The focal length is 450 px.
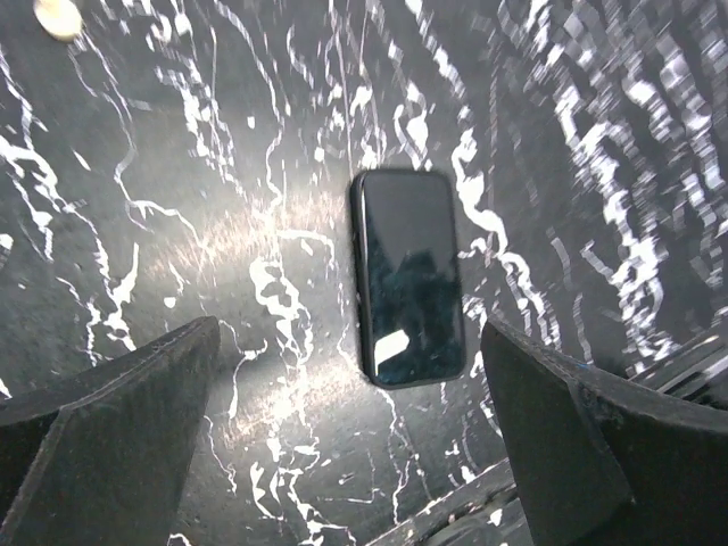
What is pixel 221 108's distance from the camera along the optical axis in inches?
11.18

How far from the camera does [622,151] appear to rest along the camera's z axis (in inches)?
15.71

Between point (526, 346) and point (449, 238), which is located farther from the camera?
point (449, 238)

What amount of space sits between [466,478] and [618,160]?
11.97 inches

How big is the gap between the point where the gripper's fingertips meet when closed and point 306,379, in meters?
0.150

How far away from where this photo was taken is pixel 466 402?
0.326m

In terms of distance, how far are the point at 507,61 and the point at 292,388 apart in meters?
0.309

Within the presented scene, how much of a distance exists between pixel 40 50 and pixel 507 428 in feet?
1.018

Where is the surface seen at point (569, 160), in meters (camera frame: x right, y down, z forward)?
(0.182, -0.099, 0.377)

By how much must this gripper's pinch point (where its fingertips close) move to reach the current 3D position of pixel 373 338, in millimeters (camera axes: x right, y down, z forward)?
(14, 22, 145)

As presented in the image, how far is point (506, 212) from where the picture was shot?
1.152 feet

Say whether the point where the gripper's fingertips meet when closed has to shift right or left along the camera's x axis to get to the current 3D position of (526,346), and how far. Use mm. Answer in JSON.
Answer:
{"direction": "right", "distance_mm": 47}

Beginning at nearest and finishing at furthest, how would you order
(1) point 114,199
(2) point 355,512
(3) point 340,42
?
(1) point 114,199, (2) point 355,512, (3) point 340,42

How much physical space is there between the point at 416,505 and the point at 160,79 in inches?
12.85

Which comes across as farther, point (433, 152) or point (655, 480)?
point (433, 152)

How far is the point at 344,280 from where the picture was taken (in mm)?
302

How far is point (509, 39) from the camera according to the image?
0.367 m

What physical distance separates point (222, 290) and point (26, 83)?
0.523 ft

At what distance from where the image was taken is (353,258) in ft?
1.002

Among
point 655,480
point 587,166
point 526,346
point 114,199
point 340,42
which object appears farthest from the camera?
point 587,166

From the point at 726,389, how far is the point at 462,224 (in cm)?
31.0

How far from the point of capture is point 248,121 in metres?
0.289

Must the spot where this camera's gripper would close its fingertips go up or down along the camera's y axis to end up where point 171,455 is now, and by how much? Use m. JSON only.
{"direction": "down", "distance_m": 0.027}

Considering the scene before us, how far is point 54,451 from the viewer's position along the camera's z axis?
0.069 m

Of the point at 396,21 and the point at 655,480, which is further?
the point at 396,21

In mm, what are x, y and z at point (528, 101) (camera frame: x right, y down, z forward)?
(144, -145, 368)

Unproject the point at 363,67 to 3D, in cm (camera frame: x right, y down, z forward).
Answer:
(0.6, -15.1, 32.0)
